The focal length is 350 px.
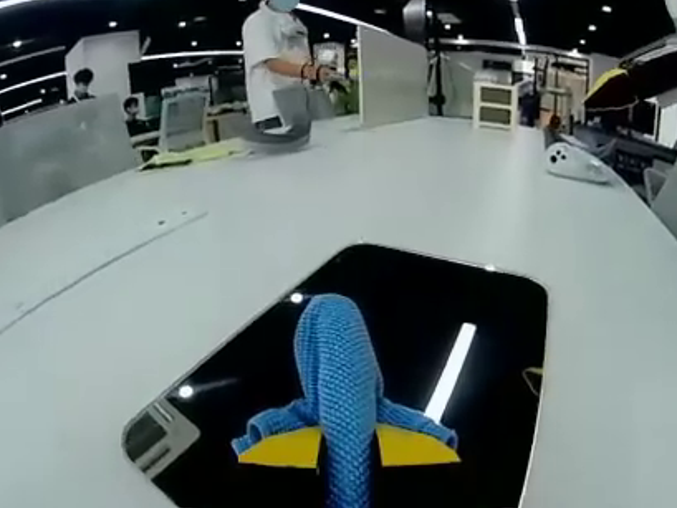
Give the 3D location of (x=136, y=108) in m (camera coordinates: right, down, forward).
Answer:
(-2.467, -1.833, 3.523)

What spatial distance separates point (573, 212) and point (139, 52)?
21.435 feet

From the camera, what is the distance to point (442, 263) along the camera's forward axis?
25.2 cm

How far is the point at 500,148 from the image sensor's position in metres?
0.784

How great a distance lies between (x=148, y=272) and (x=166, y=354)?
0.123 metres

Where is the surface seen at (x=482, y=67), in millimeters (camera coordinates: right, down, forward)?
(2533, -3360, 5209)

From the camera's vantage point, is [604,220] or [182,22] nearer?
[604,220]

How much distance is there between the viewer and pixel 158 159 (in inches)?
31.67

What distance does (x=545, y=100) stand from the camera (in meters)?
4.753

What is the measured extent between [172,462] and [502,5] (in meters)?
6.427

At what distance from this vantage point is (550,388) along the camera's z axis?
0.142 m

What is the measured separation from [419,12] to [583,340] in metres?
2.139

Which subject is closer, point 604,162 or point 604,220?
point 604,220

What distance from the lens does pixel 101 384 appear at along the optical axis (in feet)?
0.507

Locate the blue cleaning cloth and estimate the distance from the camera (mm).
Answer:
(340, 402), 104 mm

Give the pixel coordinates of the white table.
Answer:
[37, 419]

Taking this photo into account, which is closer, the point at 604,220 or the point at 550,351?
the point at 550,351

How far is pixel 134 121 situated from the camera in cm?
353.5

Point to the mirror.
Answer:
(451, 303)

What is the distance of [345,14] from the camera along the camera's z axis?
5183 mm
